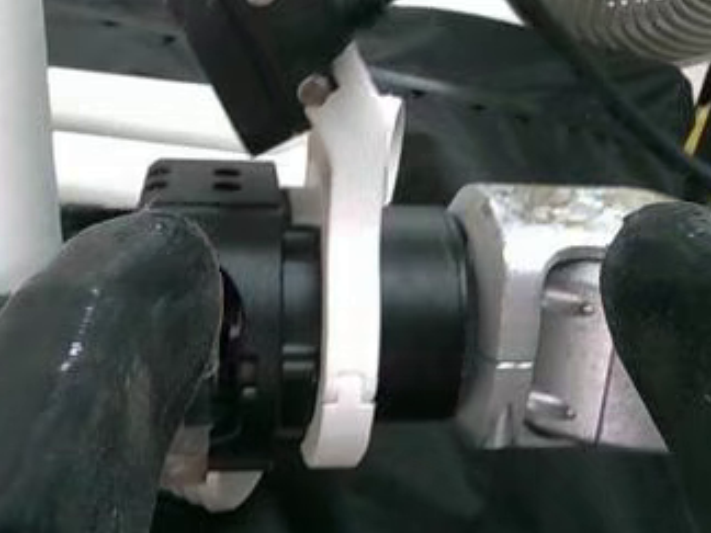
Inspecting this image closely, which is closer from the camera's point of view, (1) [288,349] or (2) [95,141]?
(1) [288,349]

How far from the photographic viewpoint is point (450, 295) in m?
0.174

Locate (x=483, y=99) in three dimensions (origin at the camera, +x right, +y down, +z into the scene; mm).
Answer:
(62, -80, 427)

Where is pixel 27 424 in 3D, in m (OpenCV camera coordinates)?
(-0.023, 0.011, 0.062)

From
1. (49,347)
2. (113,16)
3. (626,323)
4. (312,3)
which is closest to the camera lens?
(49,347)

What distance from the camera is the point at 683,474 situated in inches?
3.46

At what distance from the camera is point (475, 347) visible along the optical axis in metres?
0.173

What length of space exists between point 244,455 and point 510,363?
0.177ft

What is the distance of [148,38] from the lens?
474mm

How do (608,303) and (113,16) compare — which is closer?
(608,303)

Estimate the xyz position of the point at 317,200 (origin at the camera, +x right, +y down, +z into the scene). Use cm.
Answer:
(-0.8, -1.3, 17.5)

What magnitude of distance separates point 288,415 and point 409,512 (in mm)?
76

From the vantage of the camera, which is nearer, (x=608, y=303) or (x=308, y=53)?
(x=608, y=303)

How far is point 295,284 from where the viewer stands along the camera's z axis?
0.559ft

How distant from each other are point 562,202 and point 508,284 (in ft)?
0.077

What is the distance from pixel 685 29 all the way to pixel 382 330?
51.2 cm

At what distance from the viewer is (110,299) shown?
0.075 meters

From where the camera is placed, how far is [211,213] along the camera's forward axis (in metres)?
0.174

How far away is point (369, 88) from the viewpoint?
0.165m

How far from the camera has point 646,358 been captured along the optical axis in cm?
9.4

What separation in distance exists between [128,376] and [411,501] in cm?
17.6

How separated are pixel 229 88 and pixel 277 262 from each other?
34 mm

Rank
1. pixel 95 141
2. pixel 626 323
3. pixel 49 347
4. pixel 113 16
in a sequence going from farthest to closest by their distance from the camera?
pixel 113 16, pixel 95 141, pixel 626 323, pixel 49 347
